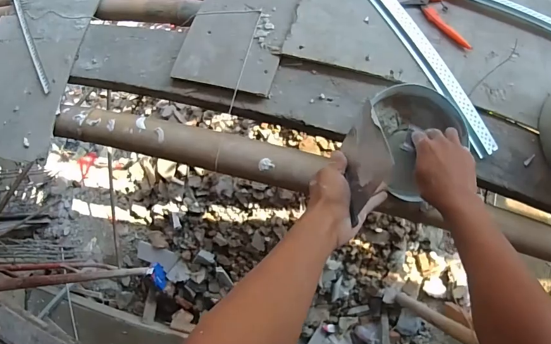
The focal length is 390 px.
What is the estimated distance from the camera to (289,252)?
0.367m

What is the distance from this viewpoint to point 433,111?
0.585 m

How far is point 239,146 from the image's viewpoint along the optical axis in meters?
0.622

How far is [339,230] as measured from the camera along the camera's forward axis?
0.423 meters

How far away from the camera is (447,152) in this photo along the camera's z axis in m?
0.456

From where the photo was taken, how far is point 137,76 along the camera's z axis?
65.5 cm

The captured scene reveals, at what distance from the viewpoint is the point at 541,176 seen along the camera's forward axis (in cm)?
54.4

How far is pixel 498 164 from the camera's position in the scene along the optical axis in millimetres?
561
